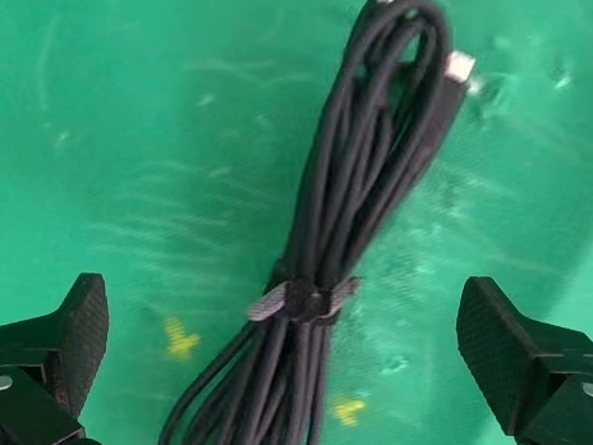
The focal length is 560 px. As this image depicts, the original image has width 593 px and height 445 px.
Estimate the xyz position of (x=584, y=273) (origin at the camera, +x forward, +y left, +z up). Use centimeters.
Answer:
(22.3, -11.1, -2.0)

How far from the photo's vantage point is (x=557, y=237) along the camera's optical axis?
22.1 cm

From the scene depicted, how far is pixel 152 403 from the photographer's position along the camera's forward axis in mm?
219

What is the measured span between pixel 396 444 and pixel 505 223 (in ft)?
0.324

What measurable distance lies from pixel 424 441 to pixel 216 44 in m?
0.177

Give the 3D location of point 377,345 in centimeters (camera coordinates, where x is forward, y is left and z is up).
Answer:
(22.2, -3.2, -4.9)

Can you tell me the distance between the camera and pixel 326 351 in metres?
0.197

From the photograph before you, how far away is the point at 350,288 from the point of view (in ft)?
0.618

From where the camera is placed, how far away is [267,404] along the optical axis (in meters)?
0.194

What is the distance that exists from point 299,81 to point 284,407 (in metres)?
0.119

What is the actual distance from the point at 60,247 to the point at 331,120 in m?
0.114

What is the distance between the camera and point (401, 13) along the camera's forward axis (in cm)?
17.6

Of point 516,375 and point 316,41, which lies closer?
point 516,375

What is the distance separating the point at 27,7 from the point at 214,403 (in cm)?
16.1

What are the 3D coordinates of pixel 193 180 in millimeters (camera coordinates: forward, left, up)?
(210, 39, 16)

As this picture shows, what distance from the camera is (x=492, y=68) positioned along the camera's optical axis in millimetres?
212

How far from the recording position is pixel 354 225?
7.46 inches

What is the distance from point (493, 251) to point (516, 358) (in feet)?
0.321

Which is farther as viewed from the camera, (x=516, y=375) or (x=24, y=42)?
(x=24, y=42)

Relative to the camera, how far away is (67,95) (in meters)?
0.204

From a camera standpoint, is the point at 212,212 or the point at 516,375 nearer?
the point at 516,375
